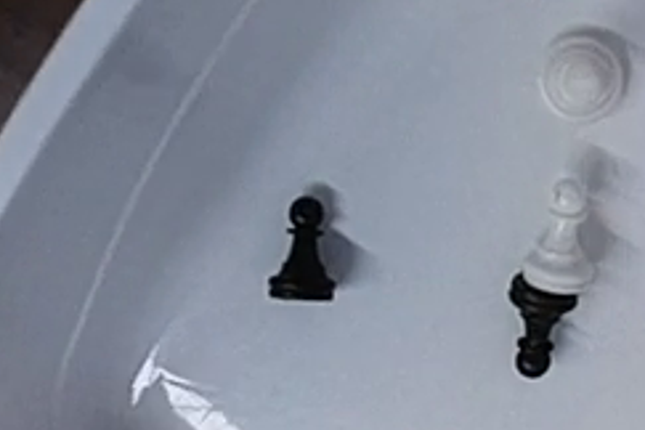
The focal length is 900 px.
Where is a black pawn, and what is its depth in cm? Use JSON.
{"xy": [303, 282], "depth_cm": 20.5}
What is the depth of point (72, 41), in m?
0.142
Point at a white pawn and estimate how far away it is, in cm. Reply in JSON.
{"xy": [556, 264], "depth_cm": 19.9}
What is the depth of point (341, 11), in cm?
20.5
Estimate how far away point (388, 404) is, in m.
0.214
